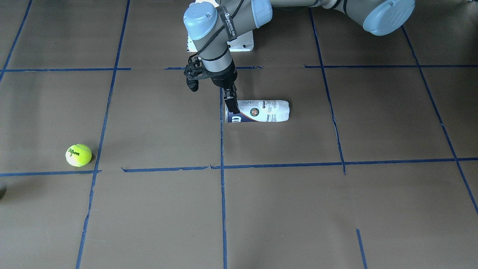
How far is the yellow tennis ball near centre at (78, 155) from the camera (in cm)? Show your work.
Opposite edges: (78, 144), (78, 166)
Physical size ~ 7.0 cm
Size in the image = 166 - 144 = 22 px
Focal length ~ 260 px
Distance = focal length * physical size / size in the image = 260 * 7.0 / 22 = 82.7 cm
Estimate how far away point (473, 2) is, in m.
1.178
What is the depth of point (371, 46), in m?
1.070
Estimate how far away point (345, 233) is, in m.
0.761
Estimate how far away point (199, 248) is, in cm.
73.2
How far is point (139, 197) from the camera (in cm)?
78.3
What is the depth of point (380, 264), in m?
0.733
